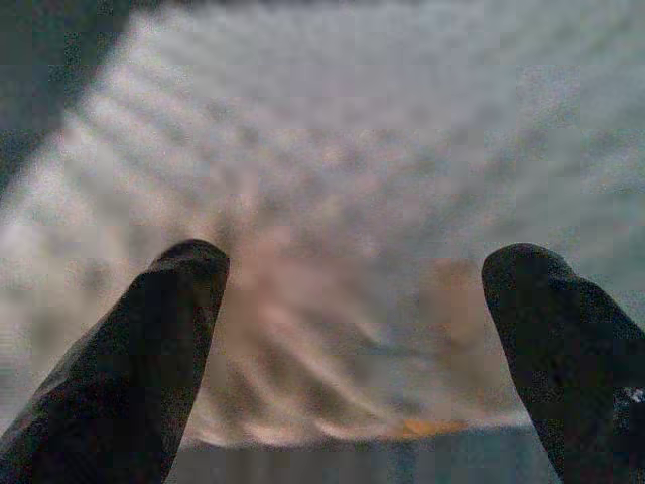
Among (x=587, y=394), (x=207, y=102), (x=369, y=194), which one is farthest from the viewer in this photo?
(x=207, y=102)

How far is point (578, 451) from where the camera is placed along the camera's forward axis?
65 mm

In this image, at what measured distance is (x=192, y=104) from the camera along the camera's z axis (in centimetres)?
21.1

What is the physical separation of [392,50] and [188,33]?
5.04 inches

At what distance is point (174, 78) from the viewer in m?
0.228

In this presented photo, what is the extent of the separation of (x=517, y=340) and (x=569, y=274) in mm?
17

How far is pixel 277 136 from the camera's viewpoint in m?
0.193

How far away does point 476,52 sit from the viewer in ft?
0.749

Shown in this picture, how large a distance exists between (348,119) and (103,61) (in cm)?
16.3

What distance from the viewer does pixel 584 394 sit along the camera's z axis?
6.3 cm

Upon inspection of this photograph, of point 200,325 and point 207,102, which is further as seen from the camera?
point 207,102

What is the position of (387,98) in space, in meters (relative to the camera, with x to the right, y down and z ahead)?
(0.032, -0.074, 0.211)

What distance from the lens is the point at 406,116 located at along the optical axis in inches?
7.91

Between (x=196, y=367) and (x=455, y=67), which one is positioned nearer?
(x=196, y=367)

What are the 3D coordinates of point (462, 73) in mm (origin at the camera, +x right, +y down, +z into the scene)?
(74, -92, 221)

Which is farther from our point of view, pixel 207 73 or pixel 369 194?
pixel 207 73

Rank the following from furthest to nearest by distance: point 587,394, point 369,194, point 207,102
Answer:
point 207,102, point 369,194, point 587,394

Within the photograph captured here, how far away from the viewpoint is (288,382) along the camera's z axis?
11.0 centimetres

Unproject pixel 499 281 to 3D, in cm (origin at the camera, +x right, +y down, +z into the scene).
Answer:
(4.0, 0.9, 9.5)

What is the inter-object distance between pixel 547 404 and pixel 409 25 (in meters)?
0.236

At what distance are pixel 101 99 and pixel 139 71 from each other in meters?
0.030

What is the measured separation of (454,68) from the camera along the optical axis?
224 millimetres

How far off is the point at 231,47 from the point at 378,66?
0.089m
